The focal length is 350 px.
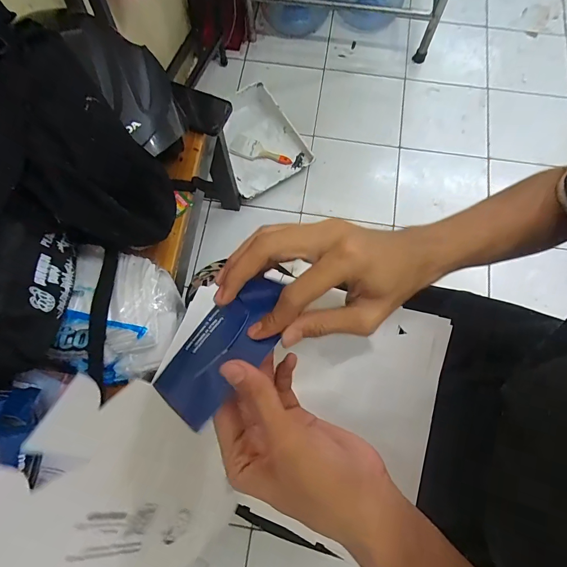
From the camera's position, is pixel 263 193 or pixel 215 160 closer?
pixel 215 160

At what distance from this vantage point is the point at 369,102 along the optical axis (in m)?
1.37

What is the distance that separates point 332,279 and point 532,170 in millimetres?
1445

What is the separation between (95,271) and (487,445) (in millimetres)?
601

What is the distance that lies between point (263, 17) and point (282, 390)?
158.5 centimetres

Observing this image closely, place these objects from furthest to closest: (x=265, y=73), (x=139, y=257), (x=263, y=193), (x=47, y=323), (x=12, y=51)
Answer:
1. (x=265, y=73)
2. (x=263, y=193)
3. (x=139, y=257)
4. (x=47, y=323)
5. (x=12, y=51)

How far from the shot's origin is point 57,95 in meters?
0.42

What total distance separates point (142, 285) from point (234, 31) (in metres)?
1.24

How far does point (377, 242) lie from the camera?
0.795ft

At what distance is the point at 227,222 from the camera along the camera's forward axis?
119.8 cm

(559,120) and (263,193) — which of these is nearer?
(263,193)

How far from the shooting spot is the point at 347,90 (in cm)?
138.4

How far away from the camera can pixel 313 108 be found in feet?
4.21

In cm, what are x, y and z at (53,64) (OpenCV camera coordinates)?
(-28.0, -26.6, 43.0)

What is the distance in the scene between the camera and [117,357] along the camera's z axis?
560 millimetres

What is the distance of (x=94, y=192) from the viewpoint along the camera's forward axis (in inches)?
18.18

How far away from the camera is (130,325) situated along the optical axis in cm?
55.3

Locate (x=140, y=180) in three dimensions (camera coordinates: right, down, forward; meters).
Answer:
(-0.192, -0.139, 0.474)

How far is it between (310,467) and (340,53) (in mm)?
1601

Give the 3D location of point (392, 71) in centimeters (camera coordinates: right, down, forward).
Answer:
(42.8, -83.6, 138.9)

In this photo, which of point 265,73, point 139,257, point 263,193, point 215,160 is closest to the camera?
point 139,257

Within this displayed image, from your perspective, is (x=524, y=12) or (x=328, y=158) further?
(x=524, y=12)

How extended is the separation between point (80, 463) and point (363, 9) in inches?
63.08
